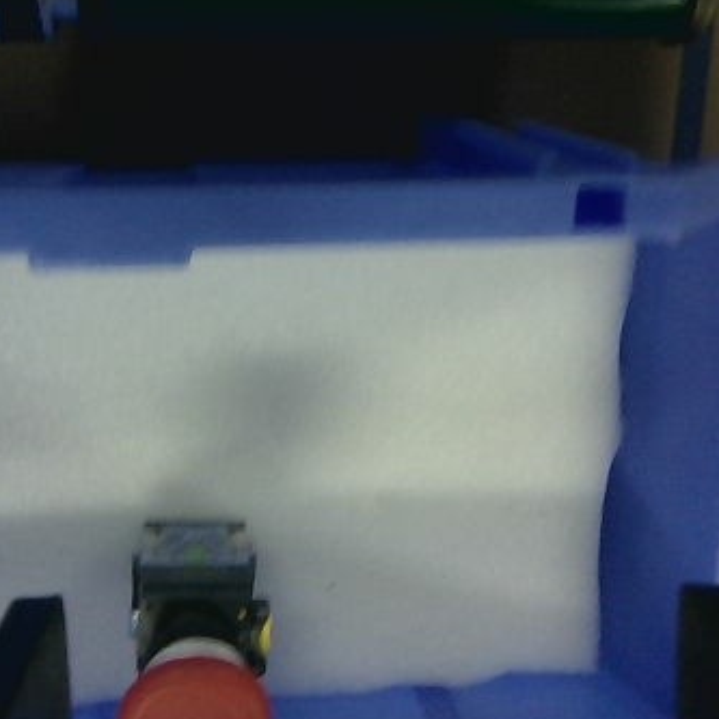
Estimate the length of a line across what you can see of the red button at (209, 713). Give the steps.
Physical span ≈ 3.9 cm
Edge pixels: (119, 713), (270, 713)
Span in the image = 270 − 119 = 151 px
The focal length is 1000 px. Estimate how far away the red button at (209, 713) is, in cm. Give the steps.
Depth = focal length × physical span ÷ span in the image = 1000 × 3.9 ÷ 151 = 25.8 cm
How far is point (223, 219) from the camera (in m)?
0.186
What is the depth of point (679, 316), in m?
0.296
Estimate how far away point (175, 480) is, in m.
0.318
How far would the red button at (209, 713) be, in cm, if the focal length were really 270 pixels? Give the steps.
Depth = focal length × physical span ÷ span in the image = 270 × 3.9 ÷ 151 = 7.0 cm
